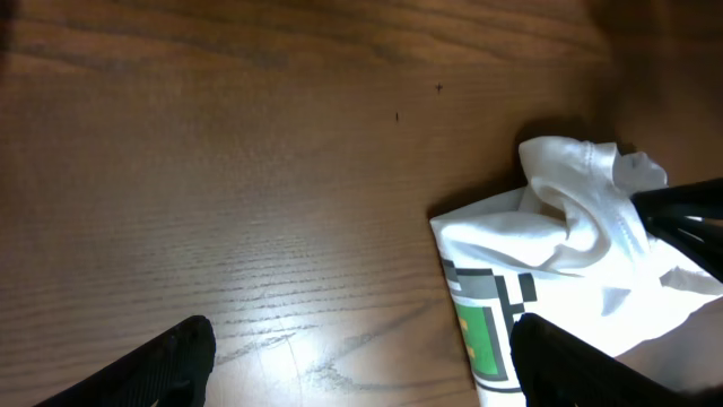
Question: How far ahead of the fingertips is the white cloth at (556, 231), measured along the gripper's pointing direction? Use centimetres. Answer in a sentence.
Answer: To be level with the white cloth at (556, 231), the gripper must still advance 14.3 centimetres.

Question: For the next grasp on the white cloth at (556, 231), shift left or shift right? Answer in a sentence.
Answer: In the photo, the white cloth at (556, 231) is found to the right of the gripper.

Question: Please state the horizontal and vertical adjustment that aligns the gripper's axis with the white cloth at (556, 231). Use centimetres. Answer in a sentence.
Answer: The in-plane displacement from the gripper axis to the white cloth at (556, 231) amounts to 13.0 centimetres right and 5.3 centimetres down.

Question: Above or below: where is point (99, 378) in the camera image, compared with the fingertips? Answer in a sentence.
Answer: In the camera image, point (99, 378) is below the fingertips.

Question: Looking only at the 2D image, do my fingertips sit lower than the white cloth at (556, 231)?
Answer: Yes.

